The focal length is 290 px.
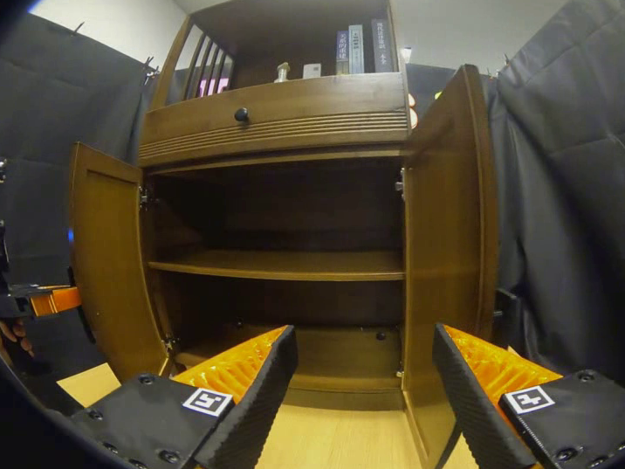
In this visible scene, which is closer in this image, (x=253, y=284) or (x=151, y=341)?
(x=151, y=341)

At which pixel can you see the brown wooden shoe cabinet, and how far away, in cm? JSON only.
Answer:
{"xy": [279, 121], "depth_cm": 44.5}

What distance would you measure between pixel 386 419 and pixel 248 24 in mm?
1249

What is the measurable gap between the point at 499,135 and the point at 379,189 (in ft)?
2.64

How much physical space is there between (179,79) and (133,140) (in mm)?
567

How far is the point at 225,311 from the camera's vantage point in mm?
897

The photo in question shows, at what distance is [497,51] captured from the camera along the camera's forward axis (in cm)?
97.1

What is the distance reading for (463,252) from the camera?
0.18 m

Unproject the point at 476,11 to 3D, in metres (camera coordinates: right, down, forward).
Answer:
(0.842, -1.419, 0.877)

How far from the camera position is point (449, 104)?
16.9 centimetres

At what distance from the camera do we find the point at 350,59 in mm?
544

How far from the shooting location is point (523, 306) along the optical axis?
87.0 cm

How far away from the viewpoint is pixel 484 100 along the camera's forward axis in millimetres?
132

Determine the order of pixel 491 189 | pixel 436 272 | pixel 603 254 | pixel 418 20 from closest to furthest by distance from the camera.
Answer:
pixel 491 189
pixel 436 272
pixel 603 254
pixel 418 20

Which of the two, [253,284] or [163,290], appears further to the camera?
[253,284]

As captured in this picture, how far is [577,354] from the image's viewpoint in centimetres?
51.8

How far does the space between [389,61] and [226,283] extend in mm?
884

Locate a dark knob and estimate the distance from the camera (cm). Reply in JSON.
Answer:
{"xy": [241, 115], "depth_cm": 44.3}

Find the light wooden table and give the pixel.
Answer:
(345,458)

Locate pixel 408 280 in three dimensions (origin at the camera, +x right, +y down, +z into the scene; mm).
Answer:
(146, 84, 413)
